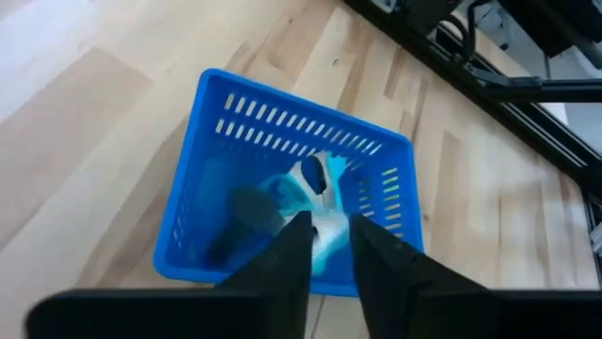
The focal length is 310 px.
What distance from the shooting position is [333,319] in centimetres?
21.0

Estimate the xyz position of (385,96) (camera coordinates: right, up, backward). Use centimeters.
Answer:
(8.7, 8.1, -32.4)

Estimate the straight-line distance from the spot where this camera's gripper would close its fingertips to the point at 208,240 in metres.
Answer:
0.109

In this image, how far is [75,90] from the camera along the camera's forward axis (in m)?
0.189

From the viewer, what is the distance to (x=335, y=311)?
0.212m

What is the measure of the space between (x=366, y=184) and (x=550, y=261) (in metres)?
0.275

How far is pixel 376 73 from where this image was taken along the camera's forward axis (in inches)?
13.07

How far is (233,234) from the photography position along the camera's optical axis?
198 mm

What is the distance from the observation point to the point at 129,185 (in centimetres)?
18.3

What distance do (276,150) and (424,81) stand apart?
0.238m

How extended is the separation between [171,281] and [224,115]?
0.106 metres

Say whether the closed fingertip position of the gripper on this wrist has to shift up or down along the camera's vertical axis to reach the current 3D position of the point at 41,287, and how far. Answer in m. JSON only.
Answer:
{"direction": "down", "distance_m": 0.038}

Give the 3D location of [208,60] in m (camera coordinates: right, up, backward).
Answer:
(-0.076, 0.089, -0.241)

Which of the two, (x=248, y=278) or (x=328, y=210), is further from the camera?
(x=328, y=210)

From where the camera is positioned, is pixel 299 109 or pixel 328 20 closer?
pixel 299 109

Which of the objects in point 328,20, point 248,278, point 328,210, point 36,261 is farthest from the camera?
point 328,20

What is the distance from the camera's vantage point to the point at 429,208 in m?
0.293

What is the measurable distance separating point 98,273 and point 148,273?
2.4 cm

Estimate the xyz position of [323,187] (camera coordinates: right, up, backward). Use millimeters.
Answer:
(14, -11, -221)

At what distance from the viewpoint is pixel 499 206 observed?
1.133 feet

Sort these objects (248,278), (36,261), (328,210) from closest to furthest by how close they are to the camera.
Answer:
1. (248,278)
2. (36,261)
3. (328,210)

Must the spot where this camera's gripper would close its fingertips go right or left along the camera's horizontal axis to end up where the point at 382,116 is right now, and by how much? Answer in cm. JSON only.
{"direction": "right", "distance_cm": 7.0}

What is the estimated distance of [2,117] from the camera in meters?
0.168

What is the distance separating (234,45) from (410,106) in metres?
0.198

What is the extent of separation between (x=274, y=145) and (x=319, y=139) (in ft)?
0.111

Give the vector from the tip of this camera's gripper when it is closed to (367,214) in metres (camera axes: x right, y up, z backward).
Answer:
(0.040, -0.014, -0.130)

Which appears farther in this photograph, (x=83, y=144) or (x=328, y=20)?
(x=328, y=20)
